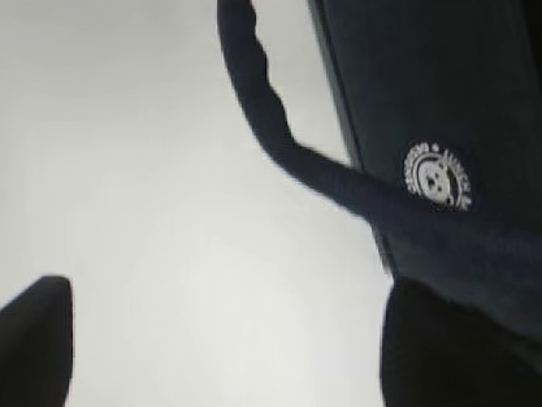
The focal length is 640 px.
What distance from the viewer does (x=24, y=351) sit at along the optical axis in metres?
0.096

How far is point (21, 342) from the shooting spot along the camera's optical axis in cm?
9.6

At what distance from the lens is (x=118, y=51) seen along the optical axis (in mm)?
329

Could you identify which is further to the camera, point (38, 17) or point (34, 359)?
point (38, 17)

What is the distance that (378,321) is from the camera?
14.62 inches

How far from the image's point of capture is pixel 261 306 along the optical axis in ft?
1.185

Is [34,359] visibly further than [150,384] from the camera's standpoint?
No

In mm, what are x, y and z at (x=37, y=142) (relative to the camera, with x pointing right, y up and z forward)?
(-124, 32, 331)

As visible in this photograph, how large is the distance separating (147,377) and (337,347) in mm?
108

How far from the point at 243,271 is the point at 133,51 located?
0.439ft

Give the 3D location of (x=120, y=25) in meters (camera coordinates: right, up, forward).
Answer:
(-0.079, 0.094, 0.327)

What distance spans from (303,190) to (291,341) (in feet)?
0.280

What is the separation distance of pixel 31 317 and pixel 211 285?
0.257 m

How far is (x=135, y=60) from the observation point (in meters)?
0.332

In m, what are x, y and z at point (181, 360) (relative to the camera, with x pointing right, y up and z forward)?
(-0.050, -0.087, 0.359)

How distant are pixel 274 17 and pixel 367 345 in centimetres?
18.9

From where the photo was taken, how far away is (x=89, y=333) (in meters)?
0.350

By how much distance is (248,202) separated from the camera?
35.2 cm

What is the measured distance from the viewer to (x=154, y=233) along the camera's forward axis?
0.347 m
